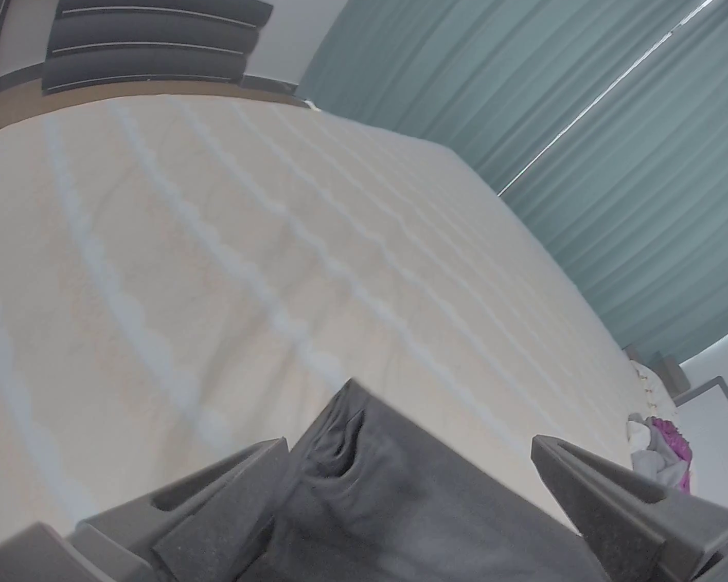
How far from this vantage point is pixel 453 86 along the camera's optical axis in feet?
4.230

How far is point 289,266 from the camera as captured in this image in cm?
21.5

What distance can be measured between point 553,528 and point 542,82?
1776 mm

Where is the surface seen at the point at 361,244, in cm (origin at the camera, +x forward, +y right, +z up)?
(28.6, -0.3, 5.0)

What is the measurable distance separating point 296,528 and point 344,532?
2.4 centimetres

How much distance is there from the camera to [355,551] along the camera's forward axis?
0.315 feet

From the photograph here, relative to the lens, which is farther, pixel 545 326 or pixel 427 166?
pixel 427 166

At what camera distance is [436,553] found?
0.353 feet

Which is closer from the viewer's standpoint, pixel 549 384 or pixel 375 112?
pixel 549 384

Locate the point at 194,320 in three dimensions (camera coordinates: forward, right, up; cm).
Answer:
(14.9, -10.2, -1.6)

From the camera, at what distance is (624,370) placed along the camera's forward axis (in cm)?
75.9

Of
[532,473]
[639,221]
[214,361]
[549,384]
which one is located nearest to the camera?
[214,361]

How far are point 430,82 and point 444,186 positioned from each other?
123.5cm

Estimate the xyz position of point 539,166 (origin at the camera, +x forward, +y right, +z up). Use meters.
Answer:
(1.186, 0.923, 0.707)

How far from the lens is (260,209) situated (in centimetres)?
24.0

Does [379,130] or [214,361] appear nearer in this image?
[214,361]

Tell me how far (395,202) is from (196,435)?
378 millimetres

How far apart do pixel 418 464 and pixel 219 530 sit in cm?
13.5

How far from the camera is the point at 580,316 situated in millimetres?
705

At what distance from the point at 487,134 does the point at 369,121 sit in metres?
0.802

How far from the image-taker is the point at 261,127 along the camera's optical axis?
335 mm

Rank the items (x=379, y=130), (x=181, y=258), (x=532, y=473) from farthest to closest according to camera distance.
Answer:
(x=379, y=130)
(x=532, y=473)
(x=181, y=258)

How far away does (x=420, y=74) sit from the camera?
4.466 feet
